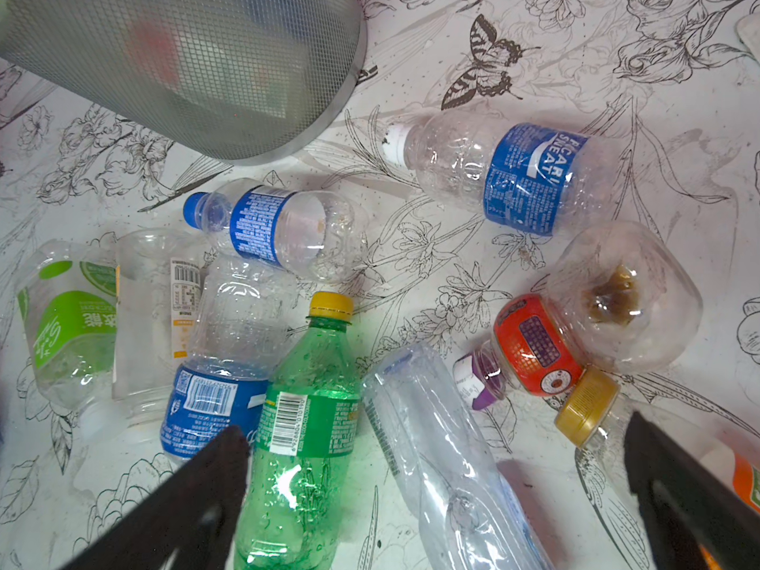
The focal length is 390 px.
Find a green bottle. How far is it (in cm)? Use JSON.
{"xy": [286, 535], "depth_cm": 21.9}
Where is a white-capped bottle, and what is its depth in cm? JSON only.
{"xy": [536, 175], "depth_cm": 23.2}
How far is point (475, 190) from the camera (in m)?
0.26
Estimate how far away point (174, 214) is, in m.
0.38
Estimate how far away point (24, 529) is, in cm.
33.2
